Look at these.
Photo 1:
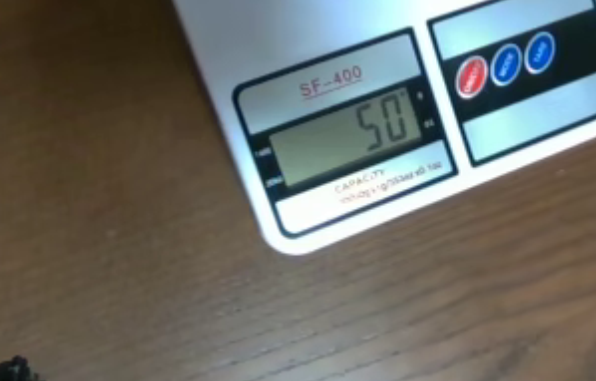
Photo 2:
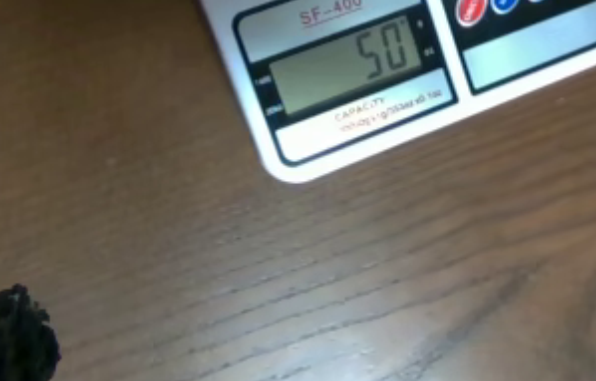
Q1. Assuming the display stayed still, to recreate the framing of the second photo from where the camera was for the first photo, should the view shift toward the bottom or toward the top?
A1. toward the bottom

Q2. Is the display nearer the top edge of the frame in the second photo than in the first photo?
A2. yes

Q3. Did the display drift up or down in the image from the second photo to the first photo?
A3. down

